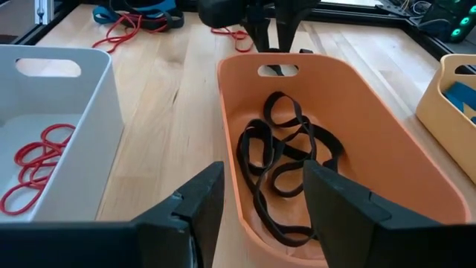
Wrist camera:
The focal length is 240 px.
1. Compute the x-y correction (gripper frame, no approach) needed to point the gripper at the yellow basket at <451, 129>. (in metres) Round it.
0.24 right, 0.04 down
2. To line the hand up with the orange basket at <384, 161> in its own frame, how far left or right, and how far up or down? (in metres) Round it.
0.12 right, 0.04 down
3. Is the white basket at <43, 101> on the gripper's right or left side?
left
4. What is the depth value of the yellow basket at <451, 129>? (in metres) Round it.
0.28
